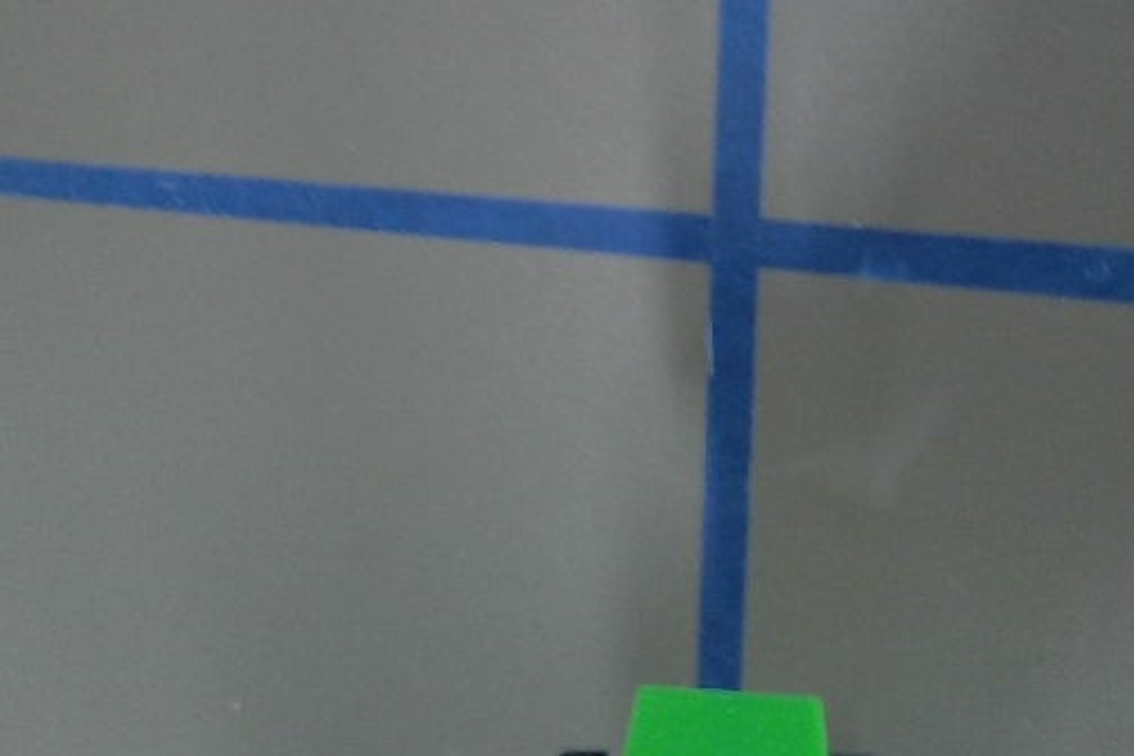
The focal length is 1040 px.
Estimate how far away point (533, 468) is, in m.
0.236
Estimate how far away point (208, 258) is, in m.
0.255
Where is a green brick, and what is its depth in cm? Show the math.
Position in the image: (727, 741)
Endpoints: (625, 739), (826, 739)
Span in pixels = 826 - 625 = 201 px
Physical span: about 3.0 cm
Depth = focal length * physical span / span in pixels = 1040 * 3.0 / 201 = 15.5 cm
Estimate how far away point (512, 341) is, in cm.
23.2
